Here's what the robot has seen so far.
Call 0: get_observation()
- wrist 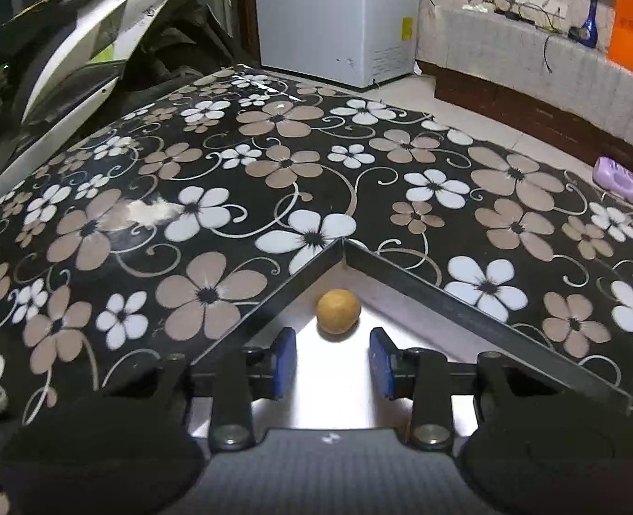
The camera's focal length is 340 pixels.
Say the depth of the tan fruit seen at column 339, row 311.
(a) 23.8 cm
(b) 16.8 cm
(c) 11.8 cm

b

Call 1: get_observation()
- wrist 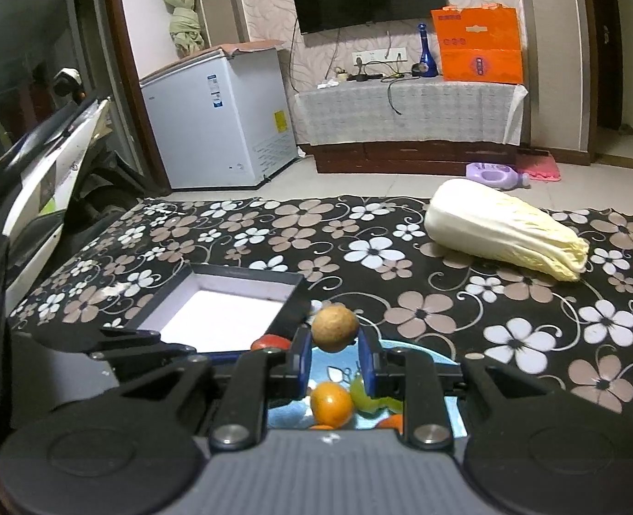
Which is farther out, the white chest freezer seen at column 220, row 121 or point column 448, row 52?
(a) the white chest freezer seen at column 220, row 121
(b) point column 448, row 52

a

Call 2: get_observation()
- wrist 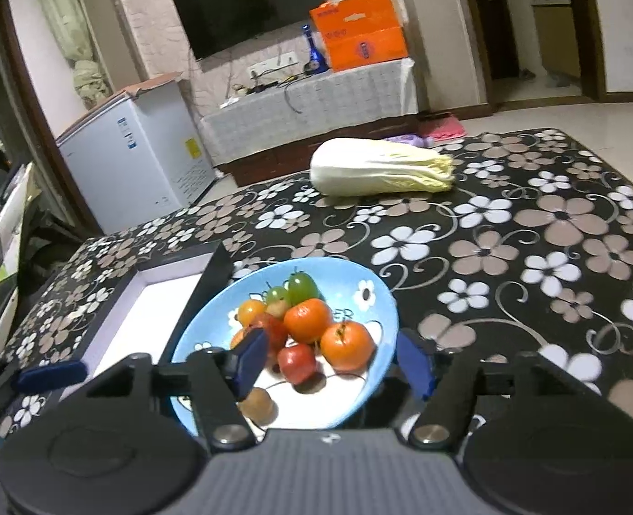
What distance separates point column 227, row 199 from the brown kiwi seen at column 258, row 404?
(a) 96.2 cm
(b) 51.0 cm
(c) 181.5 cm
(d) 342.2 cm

b

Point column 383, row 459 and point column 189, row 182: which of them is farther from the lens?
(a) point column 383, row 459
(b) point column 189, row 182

b

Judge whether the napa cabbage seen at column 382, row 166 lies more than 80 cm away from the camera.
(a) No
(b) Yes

a

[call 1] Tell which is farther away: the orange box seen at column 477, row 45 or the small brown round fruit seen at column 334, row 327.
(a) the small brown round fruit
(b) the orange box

b

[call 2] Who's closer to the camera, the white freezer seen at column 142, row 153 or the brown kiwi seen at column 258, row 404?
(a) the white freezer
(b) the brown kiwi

b

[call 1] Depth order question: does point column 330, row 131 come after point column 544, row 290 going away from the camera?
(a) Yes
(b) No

a

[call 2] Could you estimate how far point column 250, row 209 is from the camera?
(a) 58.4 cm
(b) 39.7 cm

a

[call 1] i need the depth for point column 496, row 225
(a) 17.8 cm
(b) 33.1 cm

b

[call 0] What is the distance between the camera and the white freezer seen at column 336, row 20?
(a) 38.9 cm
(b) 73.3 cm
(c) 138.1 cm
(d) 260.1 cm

c

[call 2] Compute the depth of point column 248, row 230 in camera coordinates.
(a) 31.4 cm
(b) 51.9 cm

b

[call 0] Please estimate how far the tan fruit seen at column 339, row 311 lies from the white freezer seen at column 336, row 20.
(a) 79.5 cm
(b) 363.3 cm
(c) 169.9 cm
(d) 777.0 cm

c

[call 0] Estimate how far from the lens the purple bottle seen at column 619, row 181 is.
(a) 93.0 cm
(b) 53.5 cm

a

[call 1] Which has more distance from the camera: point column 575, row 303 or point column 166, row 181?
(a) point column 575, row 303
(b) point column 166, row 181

b

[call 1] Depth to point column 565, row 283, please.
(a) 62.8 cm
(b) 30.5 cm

b

